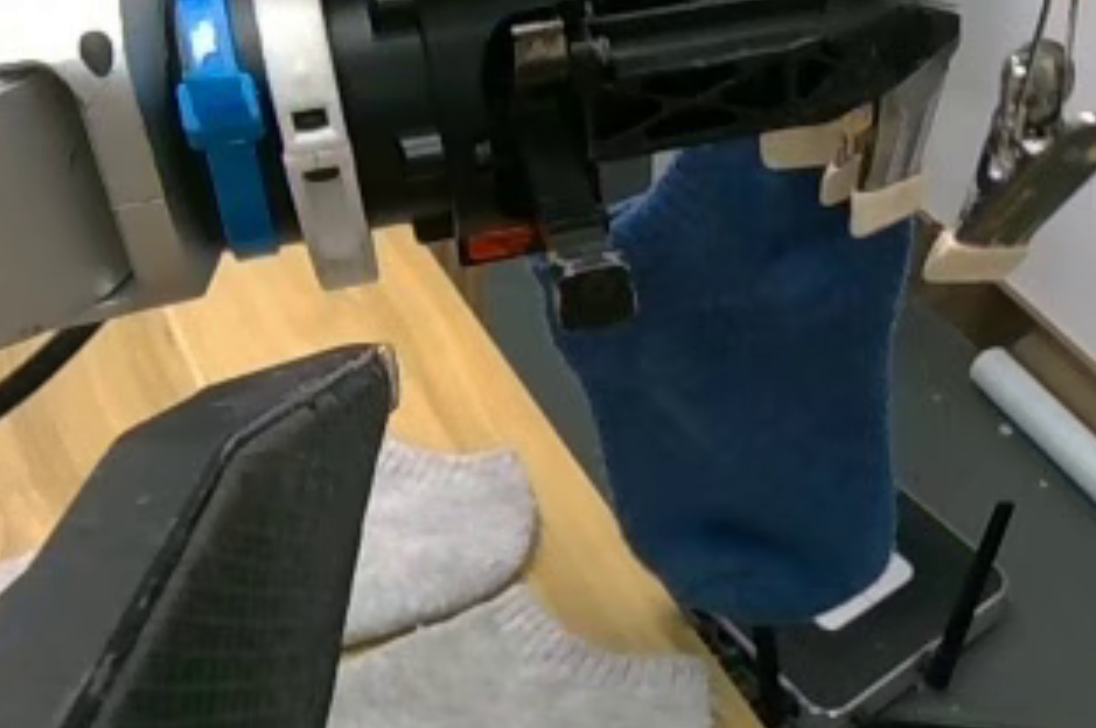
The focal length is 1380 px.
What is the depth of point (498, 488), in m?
0.437
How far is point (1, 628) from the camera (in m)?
0.065
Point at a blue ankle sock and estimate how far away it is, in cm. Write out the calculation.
Position in the image: (740, 397)
Edges: (576, 374), (888, 390)
Apparent size = sqrt((888 - 576)**2 + (390 - 374)**2) = 312 px
Physical size ~ 7.9 cm
Depth = focal length * physical size / apparent size = 1380 * 7.9 / 312 = 34.9 cm
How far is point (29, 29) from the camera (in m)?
0.206
